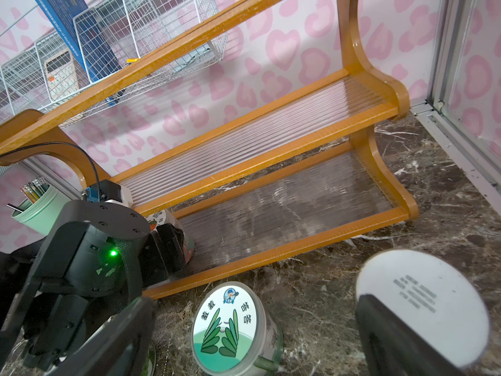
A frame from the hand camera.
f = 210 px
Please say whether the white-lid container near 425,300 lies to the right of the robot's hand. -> yep
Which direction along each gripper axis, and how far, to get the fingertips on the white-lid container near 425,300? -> right 5.4in; down 2.4in; forward 2.0in
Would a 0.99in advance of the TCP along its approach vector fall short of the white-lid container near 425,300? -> yep
